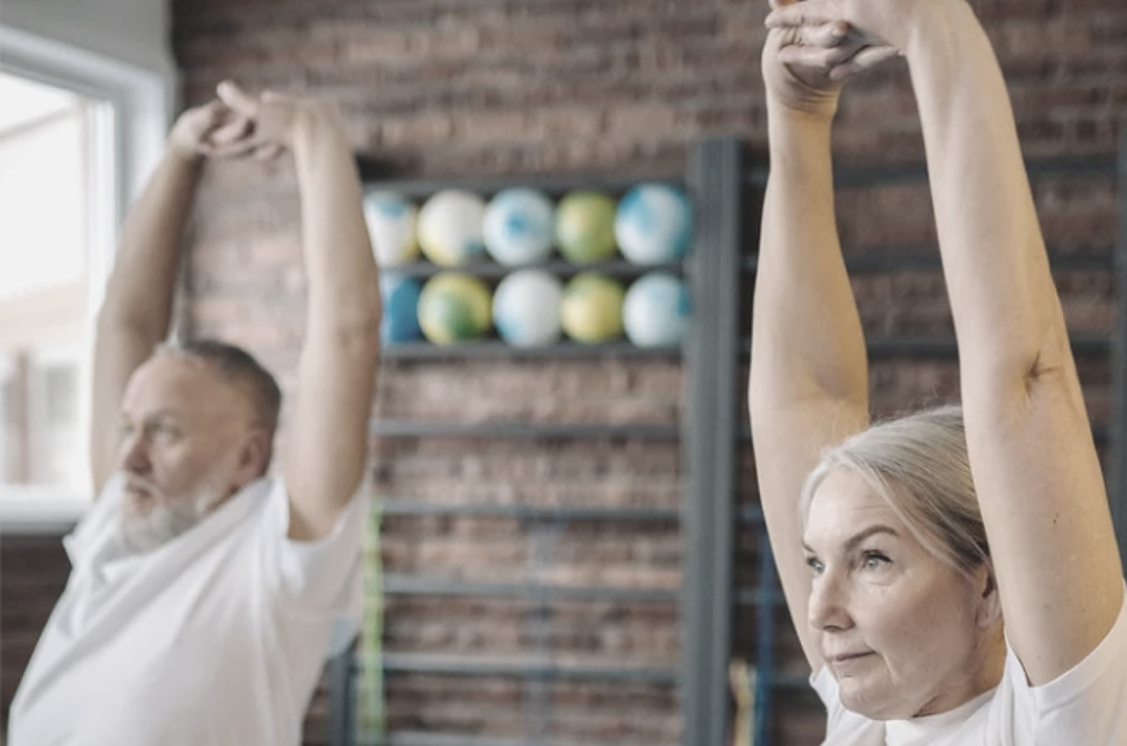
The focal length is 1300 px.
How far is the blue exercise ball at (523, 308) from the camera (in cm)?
427.0
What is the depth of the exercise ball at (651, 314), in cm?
416.8
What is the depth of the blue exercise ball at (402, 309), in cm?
441.4
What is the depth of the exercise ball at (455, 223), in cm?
437.1
